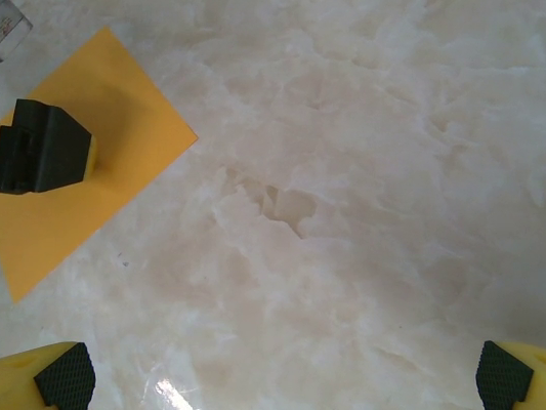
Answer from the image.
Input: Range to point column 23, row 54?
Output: approximately 0.447 meters
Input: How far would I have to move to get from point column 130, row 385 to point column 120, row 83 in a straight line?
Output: approximately 0.258 meters
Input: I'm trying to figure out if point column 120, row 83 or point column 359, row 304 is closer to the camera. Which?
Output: point column 359, row 304
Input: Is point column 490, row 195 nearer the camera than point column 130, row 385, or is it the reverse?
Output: point column 490, row 195
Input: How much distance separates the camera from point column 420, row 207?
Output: approximately 0.237 meters
